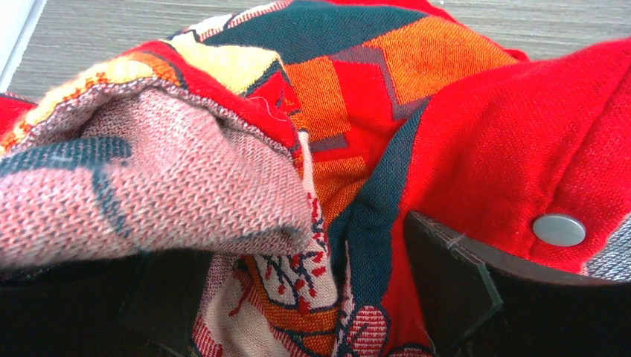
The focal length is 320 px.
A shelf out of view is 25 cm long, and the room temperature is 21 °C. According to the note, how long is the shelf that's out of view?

25 cm

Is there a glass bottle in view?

No, there is no glass bottle in view.

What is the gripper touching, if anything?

Colourful patterned fabric

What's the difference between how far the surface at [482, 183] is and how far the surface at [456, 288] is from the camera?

about 0.023 meters

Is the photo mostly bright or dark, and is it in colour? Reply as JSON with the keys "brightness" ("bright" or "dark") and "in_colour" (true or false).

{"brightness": "bright", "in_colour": true}

